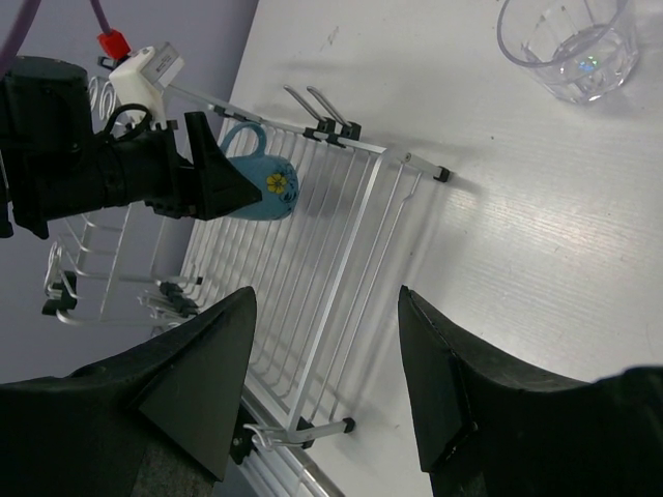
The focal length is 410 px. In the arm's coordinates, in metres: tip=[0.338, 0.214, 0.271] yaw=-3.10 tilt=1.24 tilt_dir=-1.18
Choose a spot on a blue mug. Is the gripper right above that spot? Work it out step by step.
Blue mug: at (270, 173)
Going straight down, the gripper lands at: (556, 318)
Offset right in the picture ≈ -0.254 m
Offset up in the picture ≈ 0.168 m
Picture right, in the arm's axes = (cos(yaw), sin(yaw)) = (cos(-3.10), sin(-3.10)) = (-0.999, -0.042)
Picture up, in the arm's axes = (-sin(yaw), cos(yaw)) = (0.042, -0.999)
Move = offset right × picture right + offset up × picture up = -0.254 × (-0.999, -0.042) + 0.168 × (0.042, -0.999) = (0.261, -0.157) m
New position = tip + move = (0.338, 0.214) + (0.261, -0.157) = (0.599, 0.057) m
Length of the move = √(0.261² + (-0.157)²) = 0.305 m
Lined up (within 0.02 m)? 0.305 ≥ 0.02, so no
